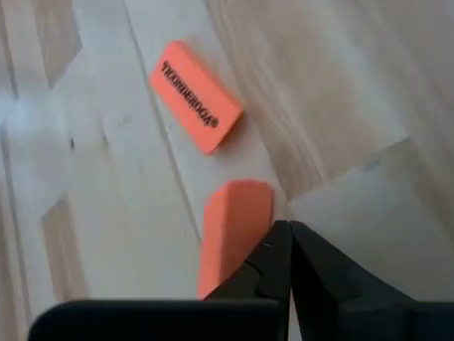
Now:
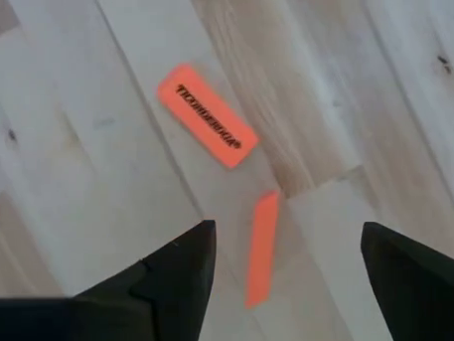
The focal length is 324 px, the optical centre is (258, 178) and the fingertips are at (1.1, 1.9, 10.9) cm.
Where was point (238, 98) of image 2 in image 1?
[232, 67]
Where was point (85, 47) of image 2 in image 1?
[114, 50]
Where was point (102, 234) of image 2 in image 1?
[114, 237]
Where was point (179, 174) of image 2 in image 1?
[175, 169]
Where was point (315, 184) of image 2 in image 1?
[329, 175]
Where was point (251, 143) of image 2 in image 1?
[230, 118]
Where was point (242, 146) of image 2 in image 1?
[220, 123]
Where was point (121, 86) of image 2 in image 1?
[135, 82]
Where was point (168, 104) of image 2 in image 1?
[157, 88]
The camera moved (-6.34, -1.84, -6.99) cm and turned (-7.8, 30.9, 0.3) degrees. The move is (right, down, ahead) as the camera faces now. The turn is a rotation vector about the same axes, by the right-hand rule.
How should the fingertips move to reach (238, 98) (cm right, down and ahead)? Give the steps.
In image 1: (232, 67)
Lens distortion: small
Corrected for the turn = (232, 67) rotated by (7.8, -30.9, -0.3) degrees = (16, -19)
Parallax in x = 16 - 238 = -222 px
Pixels from centre = 16 - 258 = -242 px
Depth = (focal length * move right - pixels from centre * move ahead) / parallax = (324 * (-6.34) - (-242) * (-6.99)) / (-222) = (-2054.16 - 1691.58) / (-222) = -3745.74 / (-222) = 16.9 cm
Right of the camera = (x - centre x) * depth / focal length = (238 - 258) * 16.9 / 324 = -1.0 cm
Down from the camera = (y - centre y) * depth / focal length = (98 - 178) * 16.9 / 324 = -4.2 cm
Offset = (right, down, depth) - fingertips = (-1.0, -4.2, 16.9) - (1.1, 1.9, 10.9) = (-2.1, -6.1, 6.0) cm
Is that point where the fingertips would close? no
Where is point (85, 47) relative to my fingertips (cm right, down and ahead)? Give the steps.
In image 1: (114, 50)
Lens distortion: small
Corrected for the turn = (114, 50) rotated by (7.8, -30.9, -0.3) degrees = (-243, -107)
Parallax in x = -243 - 85 = -328 px
Pixels from centre = -243 - 258 = -501 px
Depth = (focal length * move right - pixels from centre * move ahead) / parallax = (324 * (-6.34) - (-501) * (-6.99)) / (-328) = (-2054.16 - 3501.99) / (-328) = -5556.15 / (-328) = 16.9 cm
Right of the camera: about -9.1 cm
Down from the camera: about -7.0 cm
Offset = (right, down, depth) - fingertips = (-9.1, -7.0, 16.9) - (1.1, 1.9, 10.9) = (-10.2, -8.9, 6.0) cm
Is that point where the fingertips would close? no
